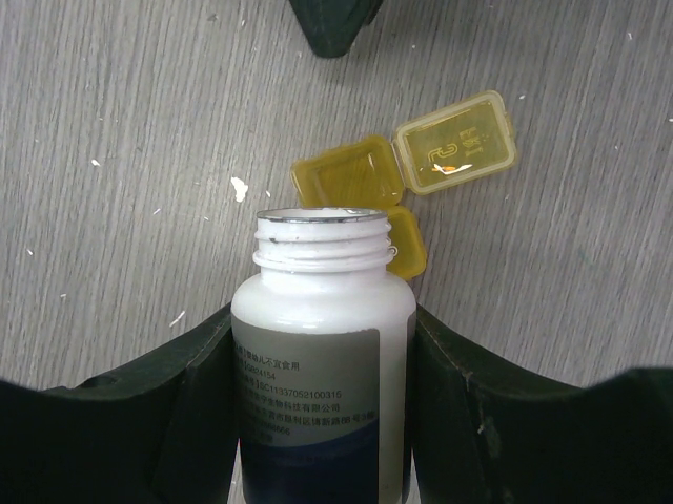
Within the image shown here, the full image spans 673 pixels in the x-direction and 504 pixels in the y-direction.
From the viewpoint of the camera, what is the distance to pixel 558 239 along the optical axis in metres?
0.189

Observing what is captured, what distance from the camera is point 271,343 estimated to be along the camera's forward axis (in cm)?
9.4

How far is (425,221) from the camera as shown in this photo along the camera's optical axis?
0.186 m

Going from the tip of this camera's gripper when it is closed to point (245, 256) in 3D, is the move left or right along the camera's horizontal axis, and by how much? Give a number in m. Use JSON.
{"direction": "left", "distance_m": 0.036}

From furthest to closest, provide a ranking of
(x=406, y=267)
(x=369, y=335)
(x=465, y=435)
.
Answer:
1. (x=406, y=267)
2. (x=369, y=335)
3. (x=465, y=435)

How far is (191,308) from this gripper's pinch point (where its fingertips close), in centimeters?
7.0

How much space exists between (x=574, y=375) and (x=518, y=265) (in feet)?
0.202

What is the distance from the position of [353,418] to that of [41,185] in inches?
6.64

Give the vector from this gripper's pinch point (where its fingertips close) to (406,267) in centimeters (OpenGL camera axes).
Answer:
(3.2, 1.4, -1.4)

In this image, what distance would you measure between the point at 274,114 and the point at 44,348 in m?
0.147

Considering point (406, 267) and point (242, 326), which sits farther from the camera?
point (406, 267)

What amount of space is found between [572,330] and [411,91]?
5.26 inches

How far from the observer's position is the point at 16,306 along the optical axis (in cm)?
18.2

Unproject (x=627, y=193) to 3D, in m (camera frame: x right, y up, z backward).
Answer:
(0.136, 0.029, -0.188)

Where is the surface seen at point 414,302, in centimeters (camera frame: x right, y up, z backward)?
(2.2, -1.2, -11.0)

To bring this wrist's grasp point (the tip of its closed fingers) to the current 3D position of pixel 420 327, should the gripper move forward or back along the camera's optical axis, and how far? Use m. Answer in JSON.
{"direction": "back", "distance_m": 0.038}

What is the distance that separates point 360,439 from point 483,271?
11.7 cm

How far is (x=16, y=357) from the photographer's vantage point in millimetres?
185

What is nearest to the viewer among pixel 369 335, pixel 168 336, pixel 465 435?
pixel 465 435

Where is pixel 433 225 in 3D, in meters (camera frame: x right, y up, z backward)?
(0.046, 0.014, -0.186)

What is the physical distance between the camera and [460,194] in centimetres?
18.5

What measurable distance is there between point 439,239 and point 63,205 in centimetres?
16.6

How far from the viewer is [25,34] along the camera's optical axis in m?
0.171

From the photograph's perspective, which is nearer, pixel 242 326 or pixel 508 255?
pixel 242 326

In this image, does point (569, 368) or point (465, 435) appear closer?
point (465, 435)

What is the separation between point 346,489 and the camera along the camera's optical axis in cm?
9.9

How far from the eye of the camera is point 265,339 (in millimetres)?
95
